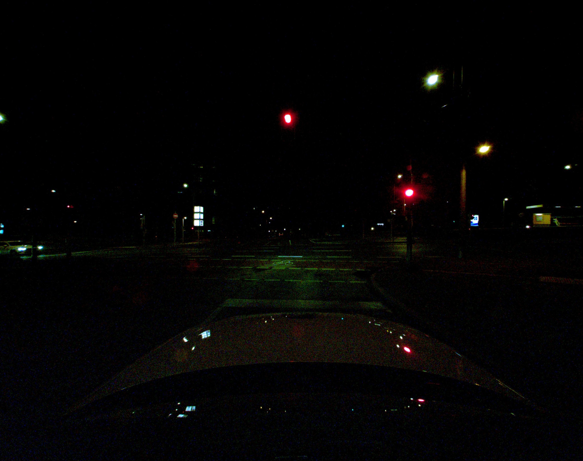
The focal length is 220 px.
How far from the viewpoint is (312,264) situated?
10.4 m

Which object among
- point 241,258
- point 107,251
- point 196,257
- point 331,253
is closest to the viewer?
point 241,258

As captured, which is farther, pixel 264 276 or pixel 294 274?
pixel 294 274

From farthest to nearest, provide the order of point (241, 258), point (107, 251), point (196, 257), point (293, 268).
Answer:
point (107, 251)
point (196, 257)
point (241, 258)
point (293, 268)

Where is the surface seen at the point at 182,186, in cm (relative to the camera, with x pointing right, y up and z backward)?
(-3125, 1147, -6015)

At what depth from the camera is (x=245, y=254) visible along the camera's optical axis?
14.6 metres

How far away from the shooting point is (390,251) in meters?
15.6

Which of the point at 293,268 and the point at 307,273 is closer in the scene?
the point at 307,273

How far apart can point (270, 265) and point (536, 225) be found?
42.5 metres

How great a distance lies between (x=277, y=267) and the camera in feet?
30.4

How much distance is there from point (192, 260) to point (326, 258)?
730 centimetres

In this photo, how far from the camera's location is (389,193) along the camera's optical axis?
48.5 metres

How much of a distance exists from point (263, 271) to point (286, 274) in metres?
1.12

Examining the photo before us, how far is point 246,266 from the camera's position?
9564 millimetres

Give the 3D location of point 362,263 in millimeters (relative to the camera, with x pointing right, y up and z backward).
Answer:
(3207, -1623, -10488)

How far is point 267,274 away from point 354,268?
3739mm

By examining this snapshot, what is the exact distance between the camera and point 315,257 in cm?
1304

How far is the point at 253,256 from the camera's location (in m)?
13.5

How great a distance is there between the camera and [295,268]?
913 centimetres

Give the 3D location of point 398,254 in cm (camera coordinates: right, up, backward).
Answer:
(676, -161, -1438)

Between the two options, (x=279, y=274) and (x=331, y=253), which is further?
(x=331, y=253)

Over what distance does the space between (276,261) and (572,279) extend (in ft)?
32.4

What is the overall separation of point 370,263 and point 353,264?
0.87 meters
